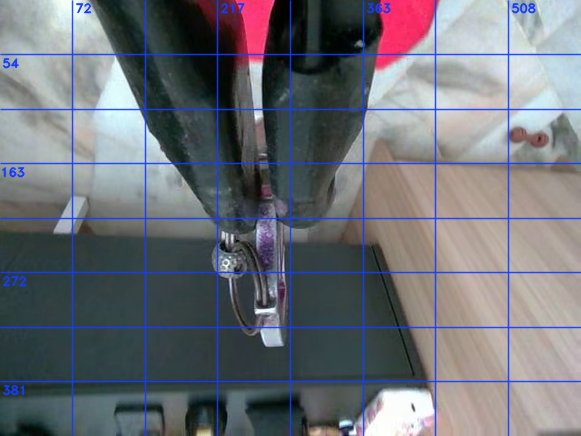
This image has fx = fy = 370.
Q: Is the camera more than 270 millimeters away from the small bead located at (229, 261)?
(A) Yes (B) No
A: (B) No
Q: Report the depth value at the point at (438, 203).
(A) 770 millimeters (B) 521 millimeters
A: (A) 770 millimeters
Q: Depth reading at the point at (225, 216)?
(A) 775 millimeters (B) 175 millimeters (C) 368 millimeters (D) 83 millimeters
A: (D) 83 millimeters
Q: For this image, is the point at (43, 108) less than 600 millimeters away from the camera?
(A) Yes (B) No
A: (B) No
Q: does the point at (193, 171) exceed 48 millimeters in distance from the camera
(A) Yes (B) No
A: (A) Yes
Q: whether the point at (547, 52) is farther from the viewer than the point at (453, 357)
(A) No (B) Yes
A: (B) Yes
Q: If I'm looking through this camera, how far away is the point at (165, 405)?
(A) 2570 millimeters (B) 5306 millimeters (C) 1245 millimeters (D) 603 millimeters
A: (D) 603 millimeters
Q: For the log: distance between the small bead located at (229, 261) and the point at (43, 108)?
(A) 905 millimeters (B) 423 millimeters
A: (A) 905 millimeters
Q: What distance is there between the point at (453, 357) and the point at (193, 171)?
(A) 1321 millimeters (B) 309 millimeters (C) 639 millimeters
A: (C) 639 millimeters
